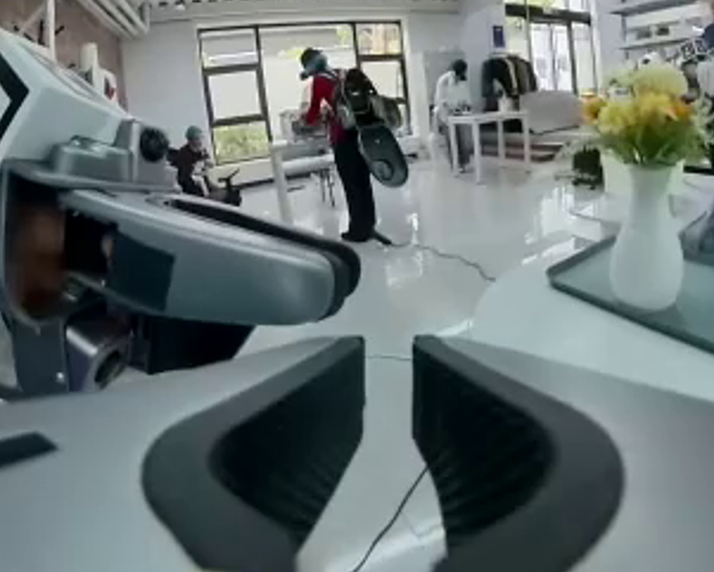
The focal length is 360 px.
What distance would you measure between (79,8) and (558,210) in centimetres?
503.8

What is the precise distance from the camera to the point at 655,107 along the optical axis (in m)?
0.30

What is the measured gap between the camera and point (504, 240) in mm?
2360

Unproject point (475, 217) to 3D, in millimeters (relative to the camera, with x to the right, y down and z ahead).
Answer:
(980, -535, 2832)

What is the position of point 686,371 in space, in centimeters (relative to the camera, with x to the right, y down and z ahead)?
(35.0, 12.2, 31.9)

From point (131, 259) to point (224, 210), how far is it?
0.07 m

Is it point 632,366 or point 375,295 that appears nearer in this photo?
point 632,366

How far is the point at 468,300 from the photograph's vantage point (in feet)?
6.15

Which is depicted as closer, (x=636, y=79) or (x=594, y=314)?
(x=636, y=79)

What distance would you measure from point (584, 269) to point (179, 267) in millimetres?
628

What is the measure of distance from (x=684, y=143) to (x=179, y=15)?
5.58m

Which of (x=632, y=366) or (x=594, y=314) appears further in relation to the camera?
(x=594, y=314)

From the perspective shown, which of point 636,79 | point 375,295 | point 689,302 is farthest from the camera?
point 375,295

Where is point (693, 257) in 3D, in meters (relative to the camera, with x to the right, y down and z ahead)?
(0.571, -0.004, 0.479)

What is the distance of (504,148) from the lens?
4.05 metres

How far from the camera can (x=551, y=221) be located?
2.45m

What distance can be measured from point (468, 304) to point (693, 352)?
1.52 metres

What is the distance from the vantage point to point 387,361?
1.60 meters

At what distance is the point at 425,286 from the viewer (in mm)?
2085

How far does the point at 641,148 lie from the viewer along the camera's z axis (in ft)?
1.09

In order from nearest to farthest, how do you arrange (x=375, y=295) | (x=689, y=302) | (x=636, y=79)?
1. (x=636, y=79)
2. (x=689, y=302)
3. (x=375, y=295)

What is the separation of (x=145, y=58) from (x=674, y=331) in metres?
5.74

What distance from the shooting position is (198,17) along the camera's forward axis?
3.74 m
